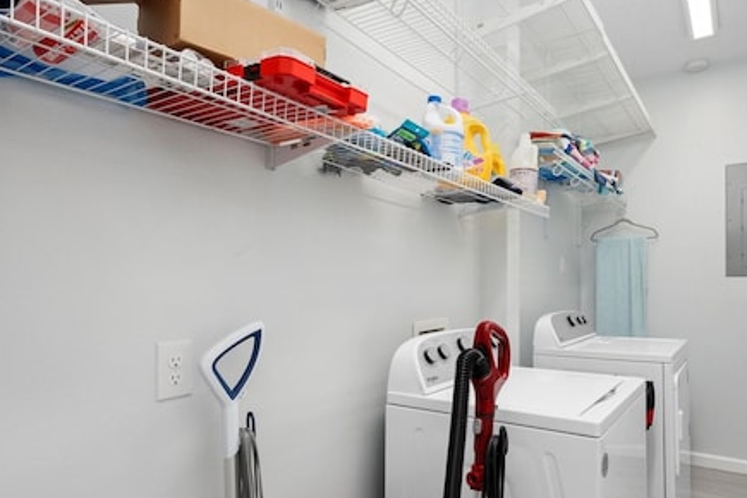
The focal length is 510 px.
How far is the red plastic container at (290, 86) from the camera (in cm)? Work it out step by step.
Edge pixels: (239, 63), (364, 113)
True size ≈ 24.8 cm
Size in pixels = √((364 − 239)² + (113 − 63)²) = 135 px
Depth = focal length × true size ÷ size in pixels = 510 × 24.8 ÷ 135 = 93.7 cm
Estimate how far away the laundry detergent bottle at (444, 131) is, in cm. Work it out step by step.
Edge pixels: (441, 97), (441, 163)
True size ≈ 20.6 cm
Size in pixels = 163 − 97 = 66 px
Depth = focal length × true size ÷ size in pixels = 510 × 20.6 ÷ 66 = 159.2 cm
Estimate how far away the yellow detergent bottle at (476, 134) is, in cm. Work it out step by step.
Edge pixels: (465, 99), (482, 179)
True size ≈ 30.7 cm
Size in pixels = √((482 − 465)² + (179 − 99)²) = 82 px
Depth = focal length × true size ÷ size in pixels = 510 × 30.7 ÷ 82 = 190.9 cm
